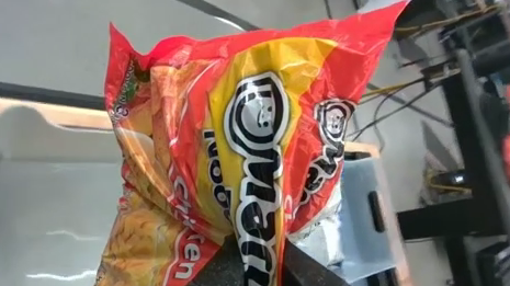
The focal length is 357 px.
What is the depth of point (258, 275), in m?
0.082
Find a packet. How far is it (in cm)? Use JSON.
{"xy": [233, 187], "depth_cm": 8.5}
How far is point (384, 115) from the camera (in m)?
3.096
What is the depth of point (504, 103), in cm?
83.0
